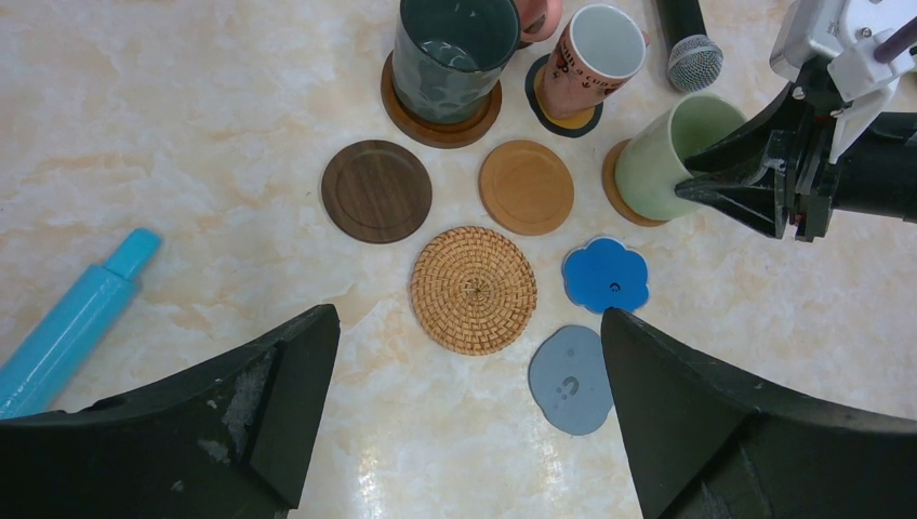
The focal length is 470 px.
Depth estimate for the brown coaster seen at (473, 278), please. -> Maybe 39.0 cm.
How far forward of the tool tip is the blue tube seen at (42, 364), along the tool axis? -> Roughly 5.1 cm.
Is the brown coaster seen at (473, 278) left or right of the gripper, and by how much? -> 0.5 cm to the right, approximately.
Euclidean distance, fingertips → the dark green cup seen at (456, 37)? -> About 32.6 cm.
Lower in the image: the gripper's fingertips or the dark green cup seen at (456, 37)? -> The gripper's fingertips are lower in the image.
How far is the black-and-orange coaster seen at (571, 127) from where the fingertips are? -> Estimated at 35.1 cm.
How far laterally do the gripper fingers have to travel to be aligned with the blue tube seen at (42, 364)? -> 26.0 cm to the left, approximately.
